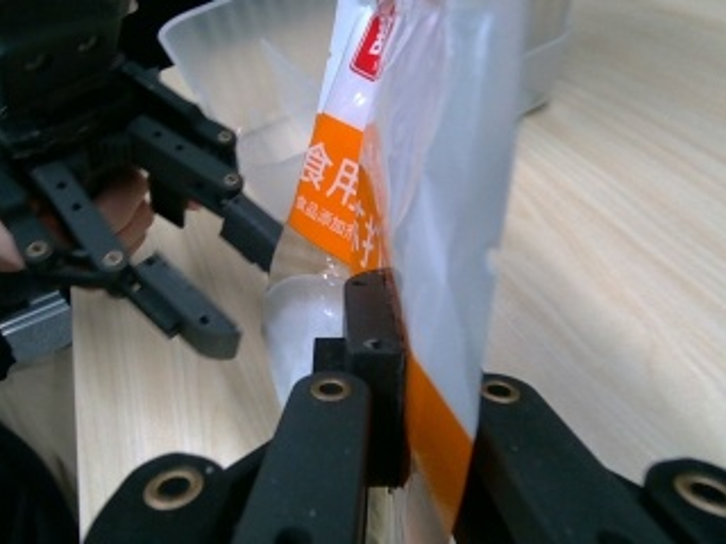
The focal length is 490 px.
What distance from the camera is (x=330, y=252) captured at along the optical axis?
15.5cm

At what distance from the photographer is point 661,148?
0.986ft

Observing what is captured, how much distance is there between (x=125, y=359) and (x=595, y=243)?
0.253 m

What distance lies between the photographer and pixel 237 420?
222mm

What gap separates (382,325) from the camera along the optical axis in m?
0.086

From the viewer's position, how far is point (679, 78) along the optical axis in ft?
1.133

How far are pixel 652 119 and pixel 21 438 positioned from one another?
465 mm

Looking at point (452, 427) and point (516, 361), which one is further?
point (516, 361)

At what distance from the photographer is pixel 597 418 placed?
0.199 metres

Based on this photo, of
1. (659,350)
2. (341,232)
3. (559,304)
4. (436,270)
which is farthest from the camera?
(559,304)

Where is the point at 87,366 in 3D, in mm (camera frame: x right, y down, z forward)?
(-148, 51, 256)

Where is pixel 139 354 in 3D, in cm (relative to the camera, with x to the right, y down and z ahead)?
(-11.9, 4.4, 25.6)

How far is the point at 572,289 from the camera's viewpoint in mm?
243

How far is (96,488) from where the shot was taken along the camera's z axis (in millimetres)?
209

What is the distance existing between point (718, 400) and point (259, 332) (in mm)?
200

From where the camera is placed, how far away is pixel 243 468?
2.59 inches

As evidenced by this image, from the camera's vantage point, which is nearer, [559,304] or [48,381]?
[559,304]

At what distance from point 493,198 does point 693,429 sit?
18.8 centimetres

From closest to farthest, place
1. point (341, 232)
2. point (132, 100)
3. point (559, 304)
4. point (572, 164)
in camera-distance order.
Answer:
1. point (341, 232)
2. point (132, 100)
3. point (559, 304)
4. point (572, 164)

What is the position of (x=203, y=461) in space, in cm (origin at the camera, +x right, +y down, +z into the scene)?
(-2.0, 2.3, 5.9)

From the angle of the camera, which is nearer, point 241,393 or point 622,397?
point 622,397

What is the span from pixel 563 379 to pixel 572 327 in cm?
2.8
